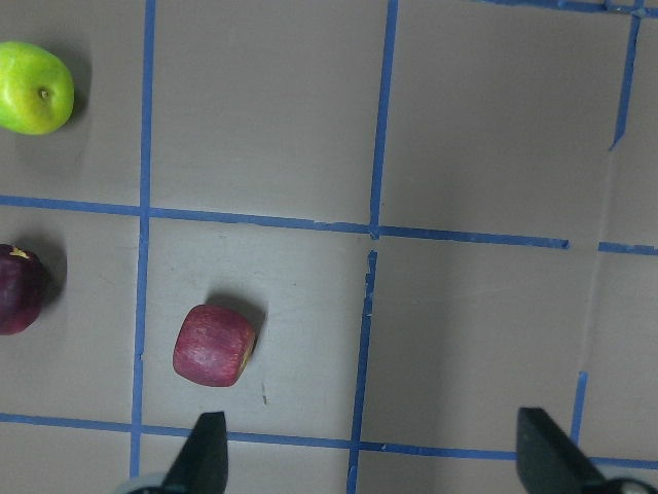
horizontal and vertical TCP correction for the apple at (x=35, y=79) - 282 millimeters left / 179 millimeters up
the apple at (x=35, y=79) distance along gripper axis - 289 millimeters
